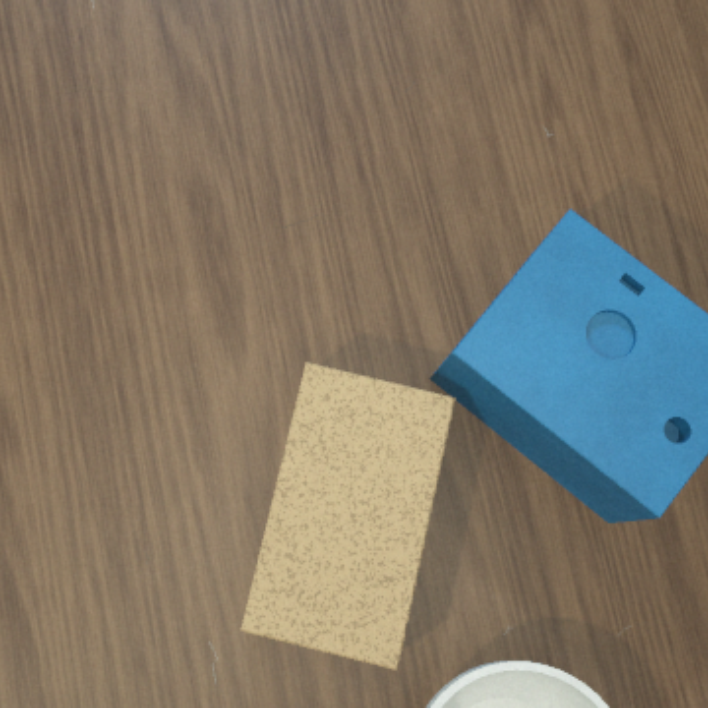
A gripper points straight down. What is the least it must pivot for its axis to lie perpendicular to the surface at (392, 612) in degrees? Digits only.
0
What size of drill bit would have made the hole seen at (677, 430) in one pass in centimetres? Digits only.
1.0
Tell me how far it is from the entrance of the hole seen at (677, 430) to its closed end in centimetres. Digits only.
1.2
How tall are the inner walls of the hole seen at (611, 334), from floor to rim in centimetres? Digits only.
0.4
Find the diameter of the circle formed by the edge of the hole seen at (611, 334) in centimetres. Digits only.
1.9
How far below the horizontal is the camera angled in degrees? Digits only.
78
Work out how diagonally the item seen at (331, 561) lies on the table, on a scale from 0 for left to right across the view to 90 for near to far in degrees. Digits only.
77
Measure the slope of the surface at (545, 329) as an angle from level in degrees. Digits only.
0
